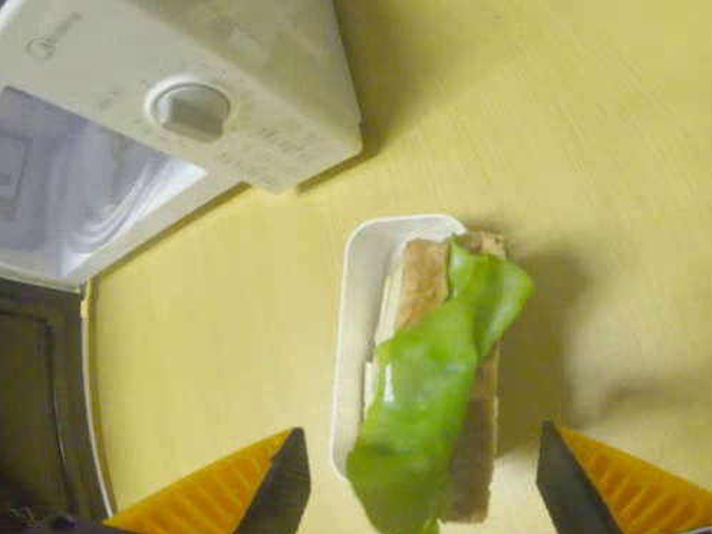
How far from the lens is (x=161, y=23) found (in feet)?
0.524

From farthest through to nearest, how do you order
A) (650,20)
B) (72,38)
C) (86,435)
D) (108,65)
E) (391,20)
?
(86,435)
(391,20)
(650,20)
(108,65)
(72,38)

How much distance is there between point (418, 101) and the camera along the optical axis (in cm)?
29.8

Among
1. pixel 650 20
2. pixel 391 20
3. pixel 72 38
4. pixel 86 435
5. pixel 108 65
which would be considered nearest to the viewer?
pixel 72 38

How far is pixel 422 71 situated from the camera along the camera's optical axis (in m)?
0.300

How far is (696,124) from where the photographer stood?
19.4cm

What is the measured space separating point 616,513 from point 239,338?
1.004 feet

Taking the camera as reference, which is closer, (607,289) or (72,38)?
(72,38)

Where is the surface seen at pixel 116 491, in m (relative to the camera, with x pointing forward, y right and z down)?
(0.432, -0.295, 0.301)

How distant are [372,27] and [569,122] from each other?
198 millimetres

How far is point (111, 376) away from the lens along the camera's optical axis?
45.3 cm

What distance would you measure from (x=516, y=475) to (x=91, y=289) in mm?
495

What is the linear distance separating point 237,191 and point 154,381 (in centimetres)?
21.8

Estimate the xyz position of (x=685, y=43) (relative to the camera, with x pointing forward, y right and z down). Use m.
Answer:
(0.198, 0.199, -0.158)

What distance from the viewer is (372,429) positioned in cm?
12.8

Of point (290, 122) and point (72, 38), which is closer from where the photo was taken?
point (72, 38)

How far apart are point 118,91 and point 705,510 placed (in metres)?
0.289

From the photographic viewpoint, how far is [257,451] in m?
0.132

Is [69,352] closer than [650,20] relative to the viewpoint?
No

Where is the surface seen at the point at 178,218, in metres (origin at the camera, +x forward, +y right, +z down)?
(0.401, -0.164, -0.048)

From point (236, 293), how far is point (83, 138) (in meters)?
0.343

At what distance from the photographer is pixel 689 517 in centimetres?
7.0

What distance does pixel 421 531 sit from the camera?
4.46 inches
